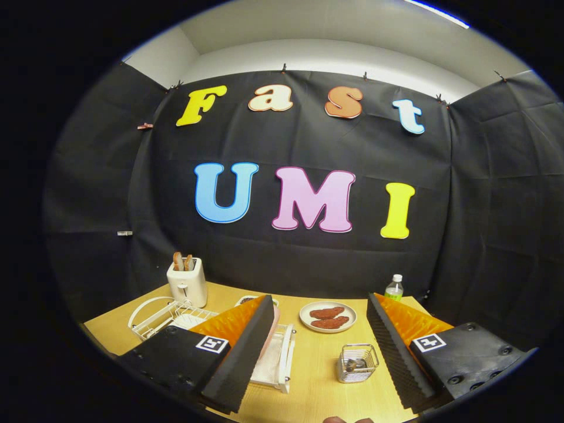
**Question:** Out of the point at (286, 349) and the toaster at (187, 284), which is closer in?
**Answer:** point at (286, 349)

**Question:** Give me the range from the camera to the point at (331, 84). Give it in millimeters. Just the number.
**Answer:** 817

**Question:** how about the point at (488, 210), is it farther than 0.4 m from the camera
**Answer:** yes

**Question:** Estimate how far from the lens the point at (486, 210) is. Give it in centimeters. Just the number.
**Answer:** 50.9

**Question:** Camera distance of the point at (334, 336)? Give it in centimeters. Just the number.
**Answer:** 44.2

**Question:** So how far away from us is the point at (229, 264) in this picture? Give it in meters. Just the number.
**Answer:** 0.801

